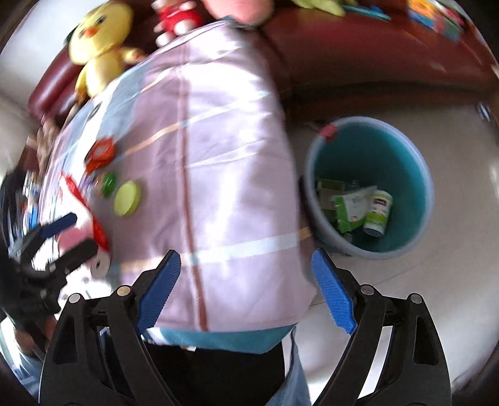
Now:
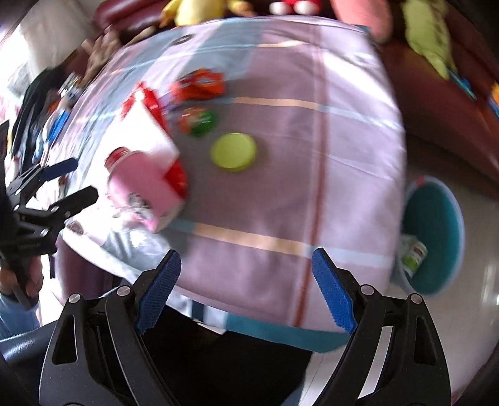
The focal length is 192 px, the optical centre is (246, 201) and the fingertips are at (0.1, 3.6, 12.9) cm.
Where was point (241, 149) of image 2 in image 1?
[128, 195]
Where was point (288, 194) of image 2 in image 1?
[164, 216]
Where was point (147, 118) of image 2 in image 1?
[72, 198]
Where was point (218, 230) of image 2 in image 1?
[131, 264]
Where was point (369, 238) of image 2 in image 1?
[244, 226]
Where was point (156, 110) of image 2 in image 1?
[75, 189]
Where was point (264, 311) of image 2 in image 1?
[176, 321]
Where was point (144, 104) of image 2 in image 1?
[68, 188]
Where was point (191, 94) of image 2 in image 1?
[95, 165]
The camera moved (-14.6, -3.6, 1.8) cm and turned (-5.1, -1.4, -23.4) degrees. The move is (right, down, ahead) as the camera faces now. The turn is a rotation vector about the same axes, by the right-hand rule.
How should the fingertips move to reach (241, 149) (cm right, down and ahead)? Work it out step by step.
In image 1: (128, 195)
Lens distortion: too large to triangulate
Estimated depth ≈ 23.9 cm
Right of the camera ≈ -0.7 cm
Down from the camera ≈ -6.7 cm
Offset = (right, down, depth) − fingertips = (-0.7, -6.7, 23.9) − (0.1, 3.6, 12.9) = (-0.8, -10.3, 11.0) cm
Between the fingers? no
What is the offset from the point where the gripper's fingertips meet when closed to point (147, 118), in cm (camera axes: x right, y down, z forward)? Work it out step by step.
In image 1: (72, 198)
Lens distortion: too large to triangulate
Estimated depth ≈ 23.3 cm
Right of the camera ≈ -14.3 cm
Down from the camera ≈ -12.1 cm
Offset = (right, down, depth) − fingertips = (-14.3, -12.1, 23.3) − (0.1, 3.6, 12.9) = (-14.4, -15.7, 10.4) cm
Between the fingers? no
